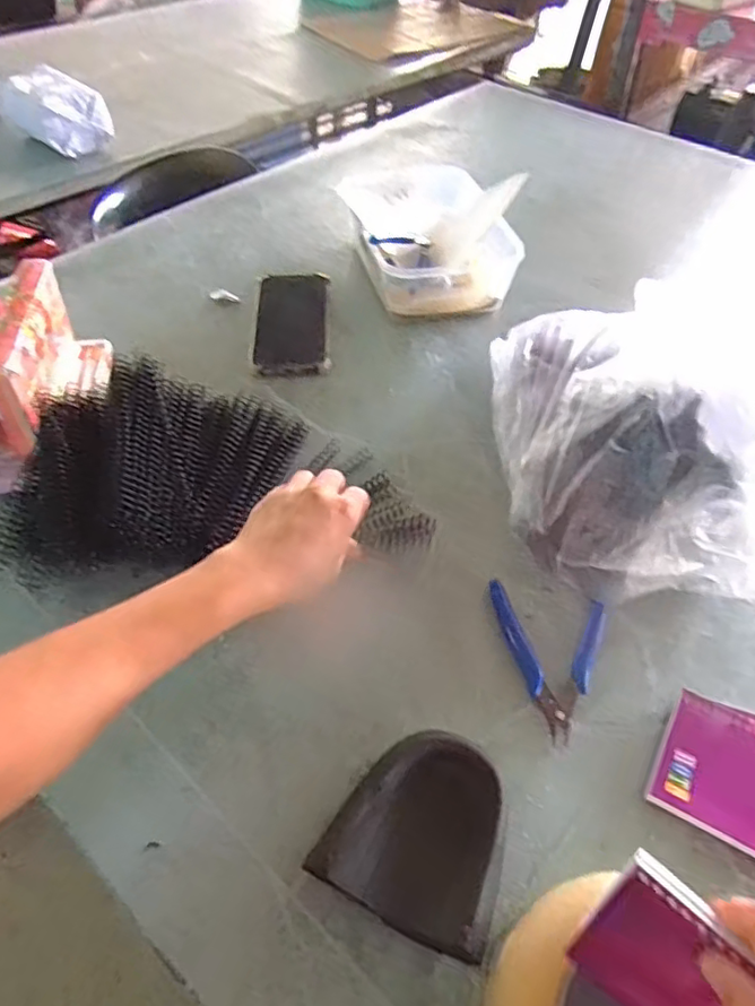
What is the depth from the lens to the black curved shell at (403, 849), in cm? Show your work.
Edges: (310, 849), (481, 963)
Actual size parallel to the image plane ≈ 11.7 cm
Apparent size = √((481 - 310)² + (963 - 849)²) = 206 px
Focal length ≈ 650 px
Depth = focal length · actual size / apparent size = 650 · 11.7 / 206 = 36.9 cm
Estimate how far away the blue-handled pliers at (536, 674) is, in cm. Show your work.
Edges: (491, 581), (565, 740)
Actual size parallel to the image plane ≈ 12.1 cm
Apparent size = √((565 - 491)² + (740 - 581)²) = 175 px
Depth = focal length · actual size / apparent size = 650 · 12.1 / 175 = 44.9 cm
